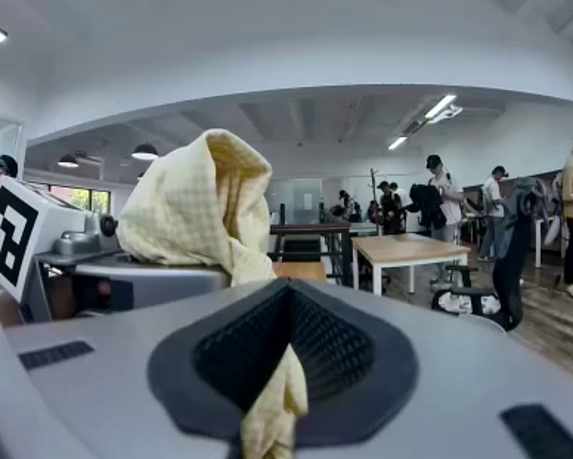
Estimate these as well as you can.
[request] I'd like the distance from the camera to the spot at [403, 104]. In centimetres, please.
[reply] 381.6 cm or so.
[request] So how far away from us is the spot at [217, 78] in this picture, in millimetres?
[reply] I'd estimate 1608 mm.
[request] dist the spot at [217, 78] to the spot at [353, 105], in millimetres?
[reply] They're about 3261 mm apart.
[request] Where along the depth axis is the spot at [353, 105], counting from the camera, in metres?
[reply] It's 3.900 m away.
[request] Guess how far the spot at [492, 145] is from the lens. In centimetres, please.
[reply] Maybe 307.7 cm.
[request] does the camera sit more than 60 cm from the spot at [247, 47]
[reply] Yes
